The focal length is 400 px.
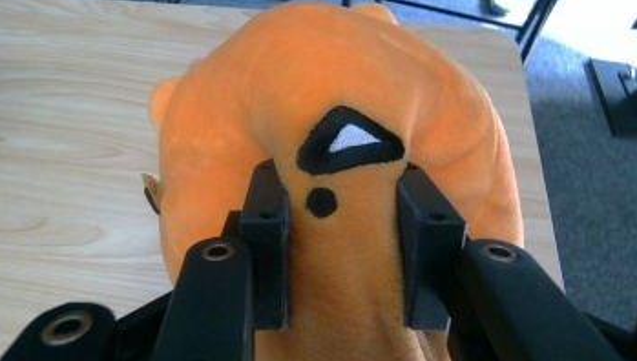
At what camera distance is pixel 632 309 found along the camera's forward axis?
0.82m

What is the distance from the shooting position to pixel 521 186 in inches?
10.42

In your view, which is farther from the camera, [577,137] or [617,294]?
[577,137]

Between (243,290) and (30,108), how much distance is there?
33.7 centimetres

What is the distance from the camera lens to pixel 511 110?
30.2cm

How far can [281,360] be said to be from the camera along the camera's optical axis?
0.289 ft

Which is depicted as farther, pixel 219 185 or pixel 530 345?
pixel 219 185

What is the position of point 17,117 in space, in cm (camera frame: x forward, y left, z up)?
(29.9, 24.1, 5.0)

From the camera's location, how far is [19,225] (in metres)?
0.25

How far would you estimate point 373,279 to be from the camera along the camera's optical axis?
0.09 metres

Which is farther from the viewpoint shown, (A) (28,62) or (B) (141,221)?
(A) (28,62)

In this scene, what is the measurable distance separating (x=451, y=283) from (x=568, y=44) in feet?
4.79

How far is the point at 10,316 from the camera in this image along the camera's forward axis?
214mm

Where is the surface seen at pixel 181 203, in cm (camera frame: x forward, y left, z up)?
(11.6, 4.1, -0.7)

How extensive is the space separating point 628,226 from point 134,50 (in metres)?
1.04

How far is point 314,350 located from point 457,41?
328 millimetres

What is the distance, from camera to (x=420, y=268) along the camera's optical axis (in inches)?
3.11

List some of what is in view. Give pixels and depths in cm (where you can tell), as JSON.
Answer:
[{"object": "orange fabric", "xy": [340, 228], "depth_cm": 8.9}, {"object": "plush toy", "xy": [338, 99]}]
